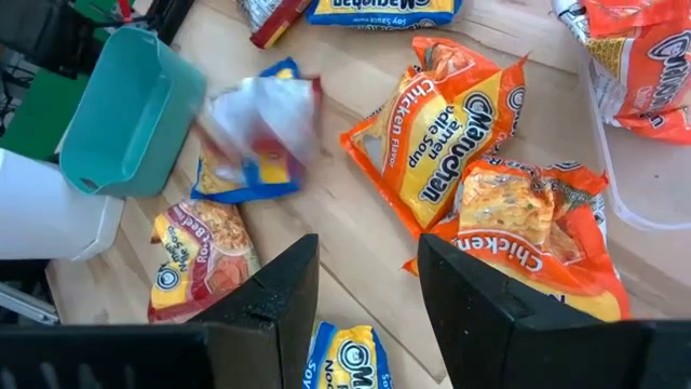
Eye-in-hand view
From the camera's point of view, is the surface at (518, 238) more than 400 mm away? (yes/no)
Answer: no
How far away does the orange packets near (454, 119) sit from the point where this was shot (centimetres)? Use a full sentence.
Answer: Looking through the camera, the orange packets near (454, 119) is about 23.1 cm away.
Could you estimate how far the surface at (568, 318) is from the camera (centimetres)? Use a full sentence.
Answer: Relative to the camera, the surface at (568, 318) sits at a depth of 5.8 cm.
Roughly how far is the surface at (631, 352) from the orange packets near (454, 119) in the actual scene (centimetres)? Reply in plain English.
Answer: Straight-line distance, the surface at (631, 352) to the orange packets near (454, 119): 20.9 cm.
